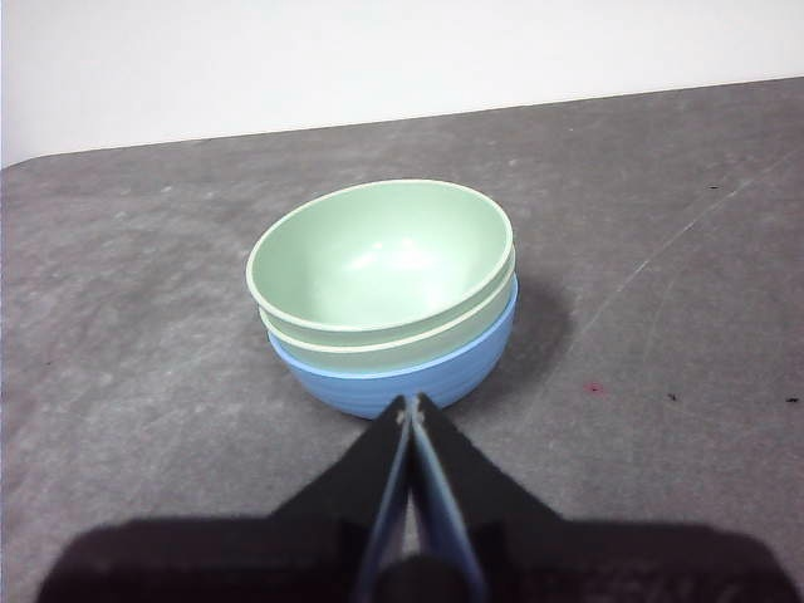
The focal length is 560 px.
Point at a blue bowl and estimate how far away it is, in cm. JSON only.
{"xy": [447, 377], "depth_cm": 26.4}
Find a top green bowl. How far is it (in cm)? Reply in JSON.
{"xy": [374, 263], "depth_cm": 37.2}
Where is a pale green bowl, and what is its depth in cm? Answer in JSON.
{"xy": [415, 351], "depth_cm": 25.0}
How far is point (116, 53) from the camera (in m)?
0.804
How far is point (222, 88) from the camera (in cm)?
80.1
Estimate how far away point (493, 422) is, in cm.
29.1
